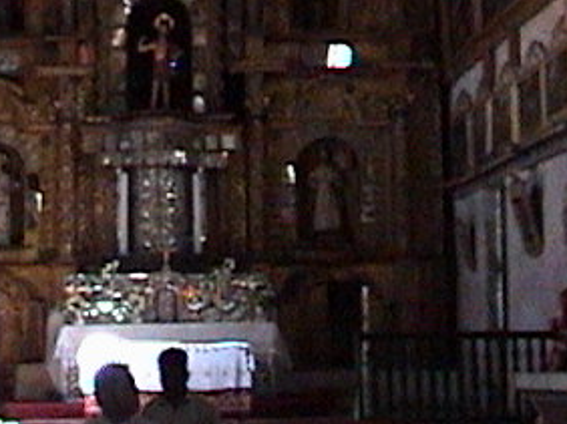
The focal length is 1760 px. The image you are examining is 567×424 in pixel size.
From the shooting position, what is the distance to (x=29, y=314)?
1049 inches

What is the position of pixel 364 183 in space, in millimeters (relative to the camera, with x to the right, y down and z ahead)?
(1260, -439, 27491)

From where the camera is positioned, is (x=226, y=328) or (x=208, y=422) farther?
(x=226, y=328)

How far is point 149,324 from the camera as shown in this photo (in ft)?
80.1

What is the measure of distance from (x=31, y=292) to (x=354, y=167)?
5404 mm

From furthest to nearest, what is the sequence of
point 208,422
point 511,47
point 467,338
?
point 511,47, point 467,338, point 208,422

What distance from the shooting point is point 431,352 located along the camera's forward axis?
23.8 meters

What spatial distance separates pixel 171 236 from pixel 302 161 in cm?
252

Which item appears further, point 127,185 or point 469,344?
point 127,185

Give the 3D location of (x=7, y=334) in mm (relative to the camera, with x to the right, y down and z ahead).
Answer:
(-4200, 1871, 26626)

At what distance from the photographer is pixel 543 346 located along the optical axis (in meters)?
20.2

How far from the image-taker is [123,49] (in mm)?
27370

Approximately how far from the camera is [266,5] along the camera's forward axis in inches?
1089

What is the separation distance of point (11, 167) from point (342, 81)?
17.6 feet

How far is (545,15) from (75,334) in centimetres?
756

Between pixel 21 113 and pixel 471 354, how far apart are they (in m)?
9.87

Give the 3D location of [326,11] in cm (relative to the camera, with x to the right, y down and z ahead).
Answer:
(69, -320, 2802)

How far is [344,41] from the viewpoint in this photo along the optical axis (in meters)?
27.6

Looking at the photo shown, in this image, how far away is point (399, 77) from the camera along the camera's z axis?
27.5m

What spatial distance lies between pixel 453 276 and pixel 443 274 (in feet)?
0.54

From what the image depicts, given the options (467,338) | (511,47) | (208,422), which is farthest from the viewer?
(511,47)

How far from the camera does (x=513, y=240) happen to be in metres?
23.6

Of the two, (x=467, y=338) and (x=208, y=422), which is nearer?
(x=208, y=422)
